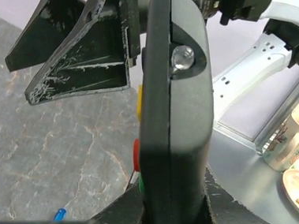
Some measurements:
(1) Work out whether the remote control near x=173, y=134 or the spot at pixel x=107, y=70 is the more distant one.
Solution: spot at pixel x=107, y=70
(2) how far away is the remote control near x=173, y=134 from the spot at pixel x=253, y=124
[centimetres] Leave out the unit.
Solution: 83.8
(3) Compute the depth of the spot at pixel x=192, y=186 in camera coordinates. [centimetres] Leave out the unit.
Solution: 6.3
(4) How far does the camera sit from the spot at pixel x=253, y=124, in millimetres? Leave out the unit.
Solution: 840
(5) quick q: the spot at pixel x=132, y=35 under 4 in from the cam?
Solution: no
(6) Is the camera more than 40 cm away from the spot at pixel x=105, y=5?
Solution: no
